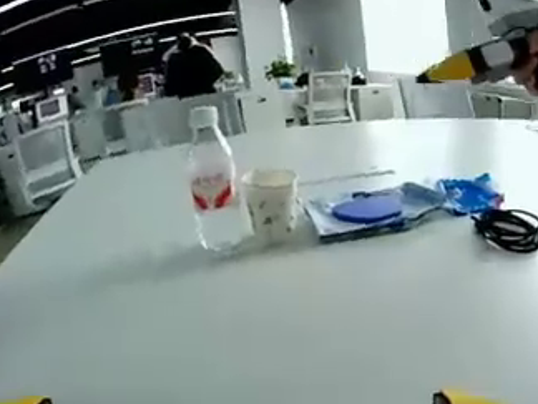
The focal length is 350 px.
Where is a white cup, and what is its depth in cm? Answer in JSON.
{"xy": [278, 195], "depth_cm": 39.7}
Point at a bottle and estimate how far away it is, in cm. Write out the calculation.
Location: (211, 167)
Endpoints: (198, 106), (226, 252)
Size in pixels = √((226 − 198)² + (252 − 106)²) = 149 px
Physical size ≈ 17.4 cm
Depth = focal length × physical size ÷ size in pixels = 350 × 17.4 ÷ 149 = 40.9 cm
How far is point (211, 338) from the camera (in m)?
0.30
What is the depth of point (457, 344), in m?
0.24
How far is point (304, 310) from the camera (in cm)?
31.7
